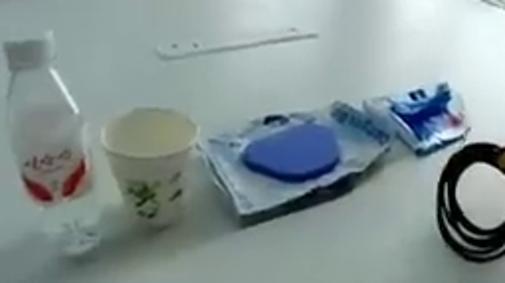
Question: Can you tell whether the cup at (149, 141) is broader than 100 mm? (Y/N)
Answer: N

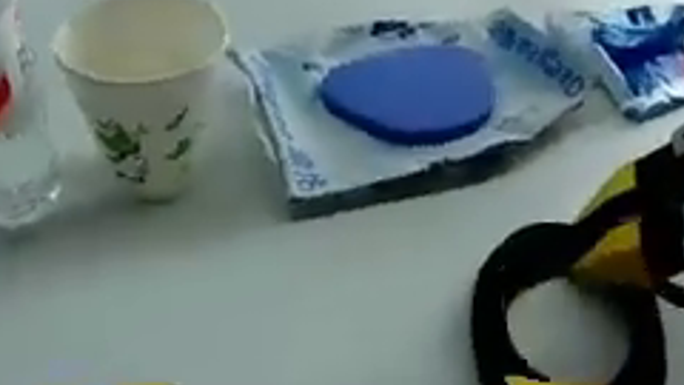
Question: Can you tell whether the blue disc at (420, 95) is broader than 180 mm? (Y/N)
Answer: N

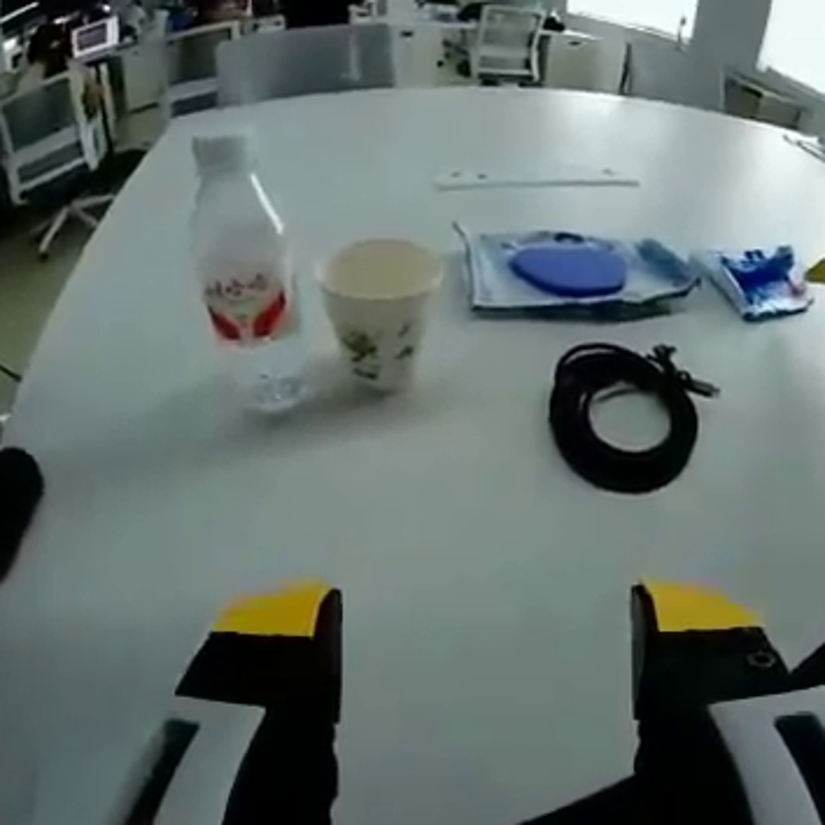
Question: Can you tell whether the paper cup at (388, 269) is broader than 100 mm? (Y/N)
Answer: N

